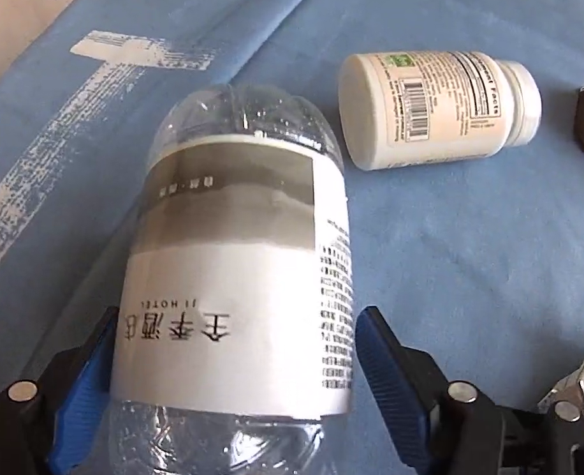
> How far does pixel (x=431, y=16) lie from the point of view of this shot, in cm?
It's 22.1 centimetres away.
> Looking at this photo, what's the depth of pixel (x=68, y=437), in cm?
Looks like 6.5 centimetres.
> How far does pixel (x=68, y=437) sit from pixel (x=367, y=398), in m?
Around 0.092 metres, point to point.
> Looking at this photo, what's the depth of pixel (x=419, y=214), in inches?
The depth is 6.1 inches.
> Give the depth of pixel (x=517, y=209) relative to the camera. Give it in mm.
Around 154 millimetres.
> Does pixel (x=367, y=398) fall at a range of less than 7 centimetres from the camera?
no
